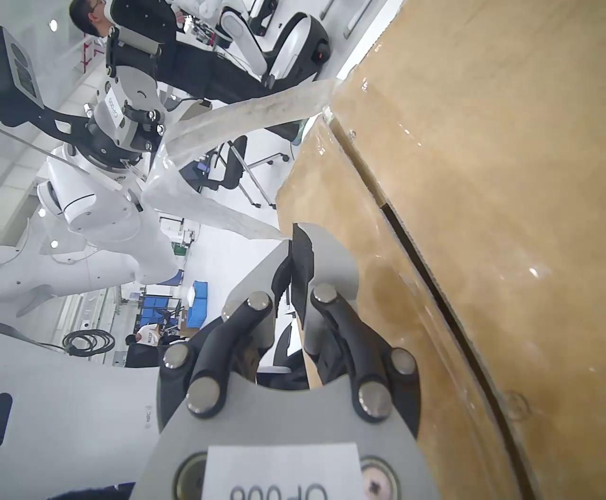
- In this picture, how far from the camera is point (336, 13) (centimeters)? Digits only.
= 181.9
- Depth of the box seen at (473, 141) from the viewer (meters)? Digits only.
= 0.094
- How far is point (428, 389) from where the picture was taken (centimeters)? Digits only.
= 9.4
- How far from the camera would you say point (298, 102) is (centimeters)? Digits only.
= 19.3
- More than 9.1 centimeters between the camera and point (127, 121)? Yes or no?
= Yes
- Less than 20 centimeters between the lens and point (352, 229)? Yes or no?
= Yes
